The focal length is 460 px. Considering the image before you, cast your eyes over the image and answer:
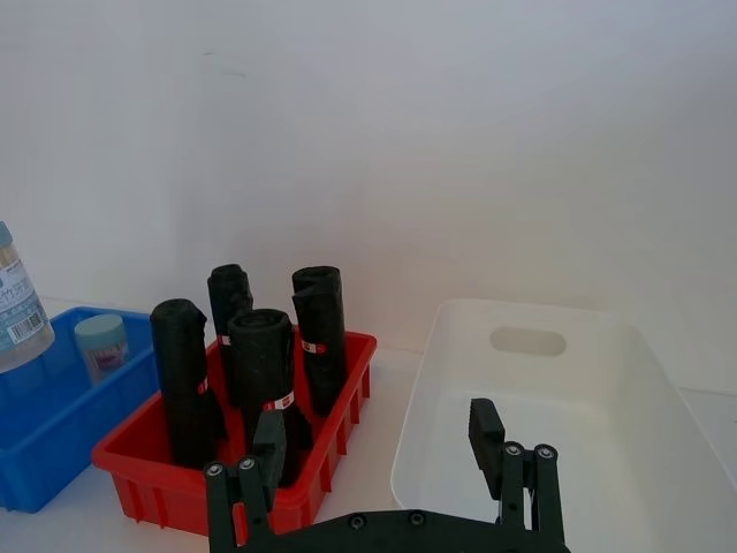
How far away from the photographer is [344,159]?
543 millimetres

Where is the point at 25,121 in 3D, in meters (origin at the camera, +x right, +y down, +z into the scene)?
(-0.489, -0.223, 0.644)

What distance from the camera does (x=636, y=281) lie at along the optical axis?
50.0 cm

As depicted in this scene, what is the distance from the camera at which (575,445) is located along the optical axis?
17.09 inches

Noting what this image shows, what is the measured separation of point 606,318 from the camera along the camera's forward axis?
0.453 metres

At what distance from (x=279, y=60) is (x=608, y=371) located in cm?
49.6

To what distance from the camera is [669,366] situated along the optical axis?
52.7 cm

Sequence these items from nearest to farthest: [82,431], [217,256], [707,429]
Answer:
1. [82,431]
2. [707,429]
3. [217,256]

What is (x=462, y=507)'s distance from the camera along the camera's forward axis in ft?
1.245

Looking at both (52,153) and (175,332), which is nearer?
(175,332)

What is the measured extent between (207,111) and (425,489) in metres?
0.499

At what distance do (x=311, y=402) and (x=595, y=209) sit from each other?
14.49 inches

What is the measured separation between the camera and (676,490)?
31.8cm

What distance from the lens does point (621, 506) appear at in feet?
1.199

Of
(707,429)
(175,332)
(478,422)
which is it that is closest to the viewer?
(478,422)

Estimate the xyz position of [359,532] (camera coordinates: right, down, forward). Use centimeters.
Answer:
(-0.2, 6.4, 11.4)

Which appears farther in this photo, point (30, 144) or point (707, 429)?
point (30, 144)

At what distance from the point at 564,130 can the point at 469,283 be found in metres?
0.201

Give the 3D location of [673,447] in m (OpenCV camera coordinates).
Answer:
(0.223, 0.125, 0.328)

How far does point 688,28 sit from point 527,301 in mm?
305

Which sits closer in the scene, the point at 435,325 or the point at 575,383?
the point at 435,325

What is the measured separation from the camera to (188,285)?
26.80 inches

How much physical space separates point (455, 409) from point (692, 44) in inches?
16.21
